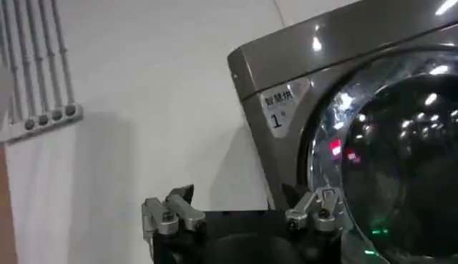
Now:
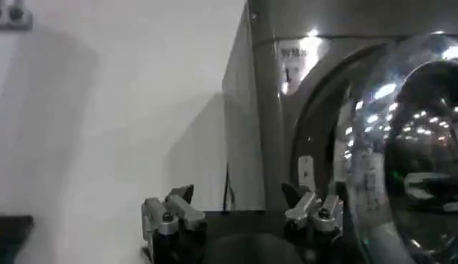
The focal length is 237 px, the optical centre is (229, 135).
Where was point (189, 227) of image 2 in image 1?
on the gripper
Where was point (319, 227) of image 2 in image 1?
on the gripper
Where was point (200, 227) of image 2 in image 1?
on the gripper
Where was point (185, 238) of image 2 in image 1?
on the gripper
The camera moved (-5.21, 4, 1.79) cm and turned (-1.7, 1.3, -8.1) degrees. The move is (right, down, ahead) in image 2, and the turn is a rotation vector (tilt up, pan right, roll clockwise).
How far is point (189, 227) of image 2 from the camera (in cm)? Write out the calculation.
Match in image 1: it moves with the camera, so can't triangulate
Depth ≈ 12.7 cm
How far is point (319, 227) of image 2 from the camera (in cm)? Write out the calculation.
Match in image 1: it moves with the camera, so can't triangulate
Depth ≈ 13.2 cm
